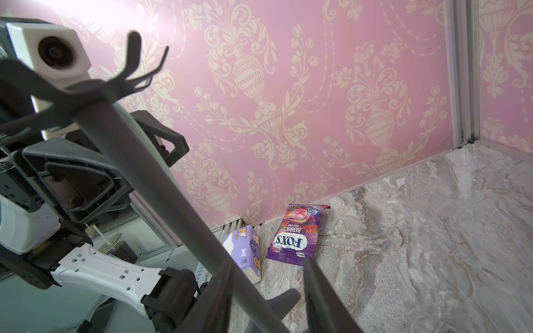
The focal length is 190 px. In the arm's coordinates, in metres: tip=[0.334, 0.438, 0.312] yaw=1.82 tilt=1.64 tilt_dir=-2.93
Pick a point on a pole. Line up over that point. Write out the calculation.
Pole: at (138, 144)
Where the gripper would land: below the image
Offset right in the image ≈ -0.043 m
Offset up in the image ≈ 0.030 m
Image right, in the arm's axes = (cos(yaw), sin(yaw)) = (cos(1.82), sin(1.82)) = (-0.247, 0.969)
Image up, in the arm's axes = (-sin(yaw), cos(yaw)) = (-0.969, -0.247)
Move = offset right × image right + offset up × image up = -0.043 × (-0.247, 0.969) + 0.030 × (-0.969, -0.247) = (-0.018, -0.049) m
Goal = tip + move = (0.334, 0.438) + (-0.018, -0.049) = (0.316, 0.389) m
Distance to move = √((-0.018)² + (-0.049)²) = 0.052 m
Lined up before the move (within 0.02 m)? 0.052 ≥ 0.02, so no
